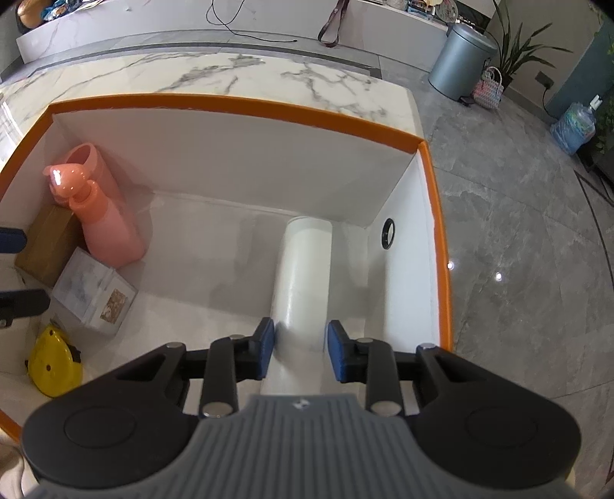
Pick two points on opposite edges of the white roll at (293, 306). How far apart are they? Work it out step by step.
Real size ≈ 3.1 cm
Edge pixels: (272, 304), (327, 311)
Size in the image = √((327 - 272)² + (311 - 304)²) = 55 px
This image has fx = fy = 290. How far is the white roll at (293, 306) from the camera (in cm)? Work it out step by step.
Distance from the camera = focal length · real size / size in the image = 290 · 3.1 / 55 = 16.3 cm
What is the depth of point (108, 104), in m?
0.15
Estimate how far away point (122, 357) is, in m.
0.18
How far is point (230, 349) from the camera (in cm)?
9.1
